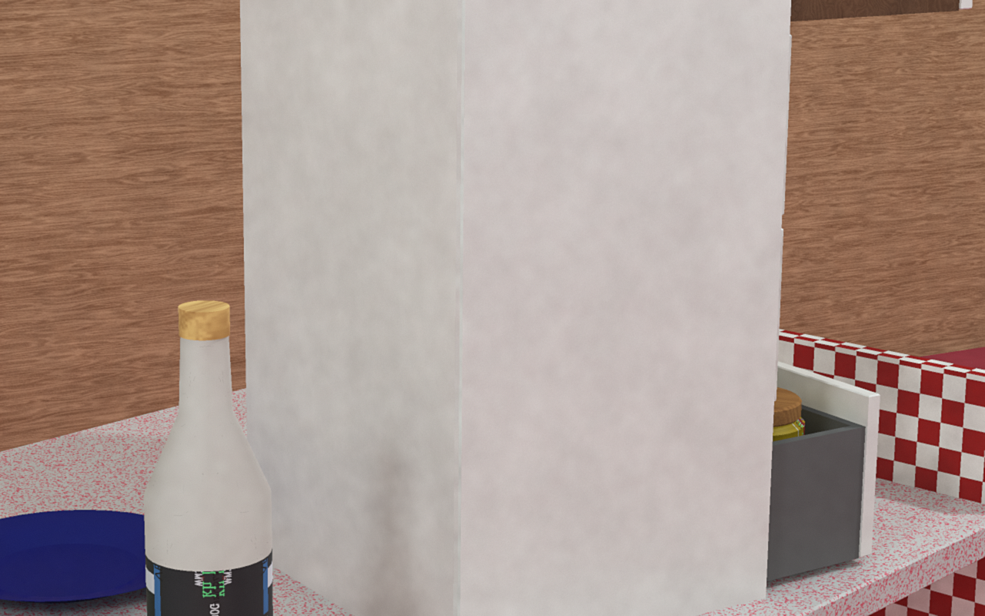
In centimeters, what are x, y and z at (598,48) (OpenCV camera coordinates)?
(7.2, -17.5, 146.7)

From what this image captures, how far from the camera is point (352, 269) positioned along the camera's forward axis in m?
1.555

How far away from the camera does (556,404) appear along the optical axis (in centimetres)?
150.8

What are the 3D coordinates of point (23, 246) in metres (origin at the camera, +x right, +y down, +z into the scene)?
(-0.899, -0.117, 4.158)

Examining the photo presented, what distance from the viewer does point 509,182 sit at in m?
1.448

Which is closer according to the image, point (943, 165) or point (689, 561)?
point (689, 561)

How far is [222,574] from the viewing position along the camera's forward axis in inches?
50.29

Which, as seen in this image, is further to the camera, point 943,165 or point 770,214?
point 943,165

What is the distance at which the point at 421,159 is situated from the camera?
146.0cm

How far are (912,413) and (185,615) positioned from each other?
2.784 ft

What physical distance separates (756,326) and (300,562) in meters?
0.396

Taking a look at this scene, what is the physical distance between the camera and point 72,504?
1858 millimetres

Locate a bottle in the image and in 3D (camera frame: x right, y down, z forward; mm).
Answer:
[207,490], at (-167, 107, 1269)

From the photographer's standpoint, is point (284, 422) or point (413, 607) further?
point (284, 422)

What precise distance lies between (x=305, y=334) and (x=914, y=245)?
3862mm

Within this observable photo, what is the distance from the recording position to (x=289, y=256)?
1.631 metres

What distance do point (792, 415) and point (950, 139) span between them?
3737 mm

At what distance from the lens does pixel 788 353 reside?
78.65 inches
